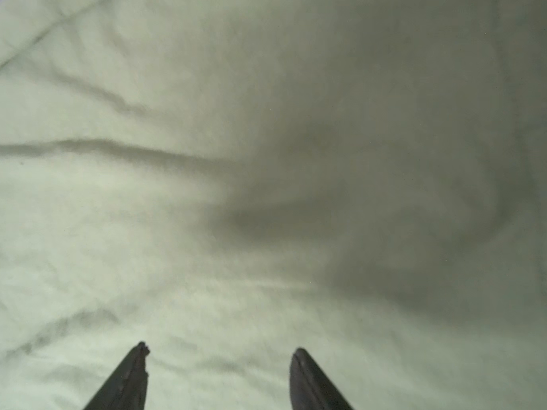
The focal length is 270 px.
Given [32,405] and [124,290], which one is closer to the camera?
[124,290]

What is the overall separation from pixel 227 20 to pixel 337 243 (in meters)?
0.10

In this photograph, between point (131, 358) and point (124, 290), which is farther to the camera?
point (124, 290)

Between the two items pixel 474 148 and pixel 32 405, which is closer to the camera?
pixel 474 148

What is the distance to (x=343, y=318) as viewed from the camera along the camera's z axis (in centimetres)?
12.6

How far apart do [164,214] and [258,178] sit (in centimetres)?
5.3

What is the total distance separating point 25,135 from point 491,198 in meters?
0.23

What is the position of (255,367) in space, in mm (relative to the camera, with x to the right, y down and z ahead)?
(-10, 77, 136)

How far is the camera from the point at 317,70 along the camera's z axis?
0.364 feet

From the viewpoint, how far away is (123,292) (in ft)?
0.47

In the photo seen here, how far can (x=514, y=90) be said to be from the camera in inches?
4.08

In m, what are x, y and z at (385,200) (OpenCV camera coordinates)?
(0.042, -0.001, 0.115)

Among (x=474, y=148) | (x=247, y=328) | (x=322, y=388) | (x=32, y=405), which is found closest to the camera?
(x=322, y=388)

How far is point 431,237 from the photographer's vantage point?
0.376 ft

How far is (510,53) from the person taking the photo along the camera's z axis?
10.2 centimetres

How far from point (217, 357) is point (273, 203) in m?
0.08

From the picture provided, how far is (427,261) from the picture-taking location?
0.12 metres

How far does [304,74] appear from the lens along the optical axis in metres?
0.11

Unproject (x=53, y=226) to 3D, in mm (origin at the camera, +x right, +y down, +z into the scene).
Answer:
(-139, 13, 146)

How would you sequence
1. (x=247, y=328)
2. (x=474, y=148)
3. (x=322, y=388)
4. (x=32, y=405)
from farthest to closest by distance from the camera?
(x=32, y=405), (x=247, y=328), (x=474, y=148), (x=322, y=388)

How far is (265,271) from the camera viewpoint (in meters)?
0.13

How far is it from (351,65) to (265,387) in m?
0.14

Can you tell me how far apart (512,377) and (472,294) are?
0.104 ft
